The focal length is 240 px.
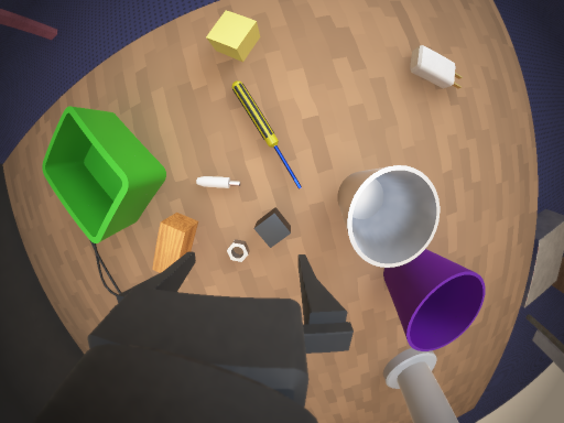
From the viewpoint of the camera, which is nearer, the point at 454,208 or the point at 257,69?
the point at 257,69

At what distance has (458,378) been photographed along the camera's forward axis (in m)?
0.312

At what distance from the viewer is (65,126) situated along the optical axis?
0.496ft

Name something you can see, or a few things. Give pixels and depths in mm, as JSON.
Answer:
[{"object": "plug", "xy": [217, 182], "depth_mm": 214}, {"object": "bin", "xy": [95, 177], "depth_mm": 221}, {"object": "screwdriver", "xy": [260, 122], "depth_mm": 200}, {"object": "nut", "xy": [235, 255], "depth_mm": 237}, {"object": "cup", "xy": [389, 214], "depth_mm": 206}, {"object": "block", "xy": [272, 227], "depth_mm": 209}]

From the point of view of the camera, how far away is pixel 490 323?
27.3 cm

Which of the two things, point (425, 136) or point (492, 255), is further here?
point (492, 255)

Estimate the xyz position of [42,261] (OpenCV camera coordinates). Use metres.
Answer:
(-0.429, 0.090, 0.261)

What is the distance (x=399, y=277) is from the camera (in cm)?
20.0

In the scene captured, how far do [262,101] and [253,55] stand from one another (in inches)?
1.96

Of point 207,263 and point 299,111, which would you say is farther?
point 207,263

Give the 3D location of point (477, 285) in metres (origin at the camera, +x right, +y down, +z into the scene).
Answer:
(0.176, 0.067, 0.154)

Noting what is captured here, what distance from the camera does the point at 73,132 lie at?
0.551ft

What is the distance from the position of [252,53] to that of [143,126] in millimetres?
135

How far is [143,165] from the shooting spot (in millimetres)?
188

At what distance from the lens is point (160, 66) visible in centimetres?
19.4

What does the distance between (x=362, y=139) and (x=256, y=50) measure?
13.6 cm

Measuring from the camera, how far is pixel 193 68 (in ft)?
0.643

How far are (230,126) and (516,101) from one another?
14.93 inches
